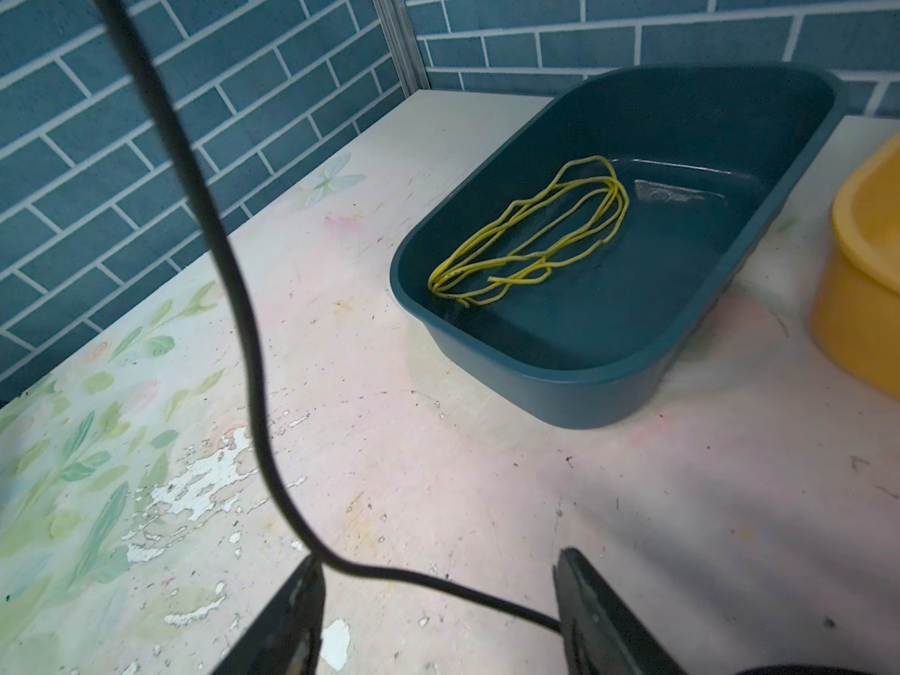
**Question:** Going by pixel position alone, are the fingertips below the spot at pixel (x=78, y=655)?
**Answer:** No.

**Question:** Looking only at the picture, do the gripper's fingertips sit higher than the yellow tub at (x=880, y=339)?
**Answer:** No.

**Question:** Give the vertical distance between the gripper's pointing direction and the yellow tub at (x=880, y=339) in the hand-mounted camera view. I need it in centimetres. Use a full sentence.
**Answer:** In end-effector coordinates, the vertical delta from the gripper's pointing axis to the yellow tub at (x=880, y=339) is 2.6 cm up.

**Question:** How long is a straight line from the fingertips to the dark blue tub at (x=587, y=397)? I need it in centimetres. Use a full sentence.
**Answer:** The distance separating the dark blue tub at (x=587, y=397) from the fingertips is 9.7 cm.

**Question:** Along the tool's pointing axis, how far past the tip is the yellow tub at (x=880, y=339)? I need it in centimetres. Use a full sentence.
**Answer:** To be level with the yellow tub at (x=880, y=339), the gripper must still advance 7.2 cm.

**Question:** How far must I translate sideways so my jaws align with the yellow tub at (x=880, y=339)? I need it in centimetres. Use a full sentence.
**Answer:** The left/right gap between the gripper fingers and the yellow tub at (x=880, y=339) measures 17.6 cm right.

